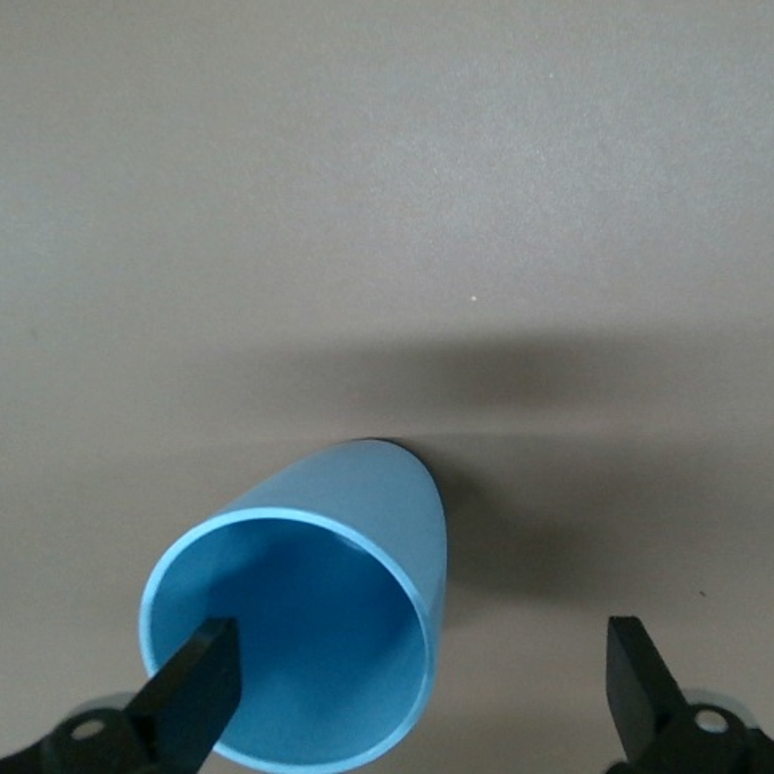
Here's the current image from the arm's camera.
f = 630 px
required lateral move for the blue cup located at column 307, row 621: left
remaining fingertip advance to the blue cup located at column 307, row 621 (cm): 7
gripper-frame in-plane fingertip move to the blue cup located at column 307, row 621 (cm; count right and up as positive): -5, -3
